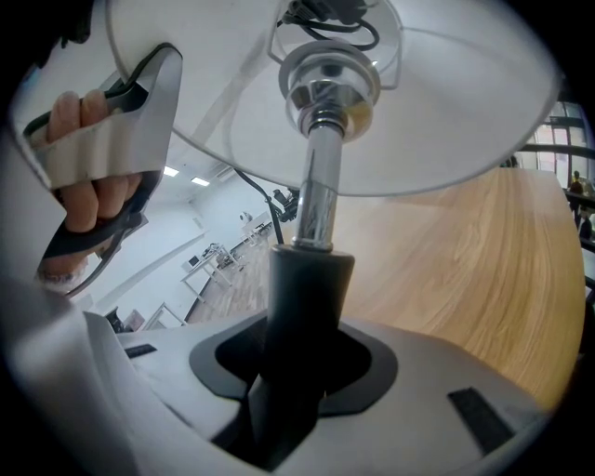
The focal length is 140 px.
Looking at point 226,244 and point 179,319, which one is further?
point 226,244

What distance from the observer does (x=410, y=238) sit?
286 millimetres

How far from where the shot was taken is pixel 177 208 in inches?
174.01

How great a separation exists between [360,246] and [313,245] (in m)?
0.353

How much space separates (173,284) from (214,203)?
3.982m

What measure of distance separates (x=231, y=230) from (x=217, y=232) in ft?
2.556

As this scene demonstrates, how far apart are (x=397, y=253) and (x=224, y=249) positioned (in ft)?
13.119

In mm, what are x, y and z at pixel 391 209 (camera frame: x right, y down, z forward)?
(327, -96, 434)

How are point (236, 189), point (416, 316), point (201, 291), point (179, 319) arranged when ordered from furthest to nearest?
point (236, 189), point (201, 291), point (179, 319), point (416, 316)

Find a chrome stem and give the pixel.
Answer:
[320,200]

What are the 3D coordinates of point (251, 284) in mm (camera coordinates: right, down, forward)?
(-830, 837, 2368)

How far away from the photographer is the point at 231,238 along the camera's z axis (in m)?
5.743

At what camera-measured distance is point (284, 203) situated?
4.218m

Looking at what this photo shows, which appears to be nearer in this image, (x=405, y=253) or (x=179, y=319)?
(x=405, y=253)

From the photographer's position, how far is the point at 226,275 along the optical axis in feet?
11.909

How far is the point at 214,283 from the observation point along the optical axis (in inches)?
145.27

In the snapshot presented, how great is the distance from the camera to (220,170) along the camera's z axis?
5281 mm

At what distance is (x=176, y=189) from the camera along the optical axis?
157.93 inches
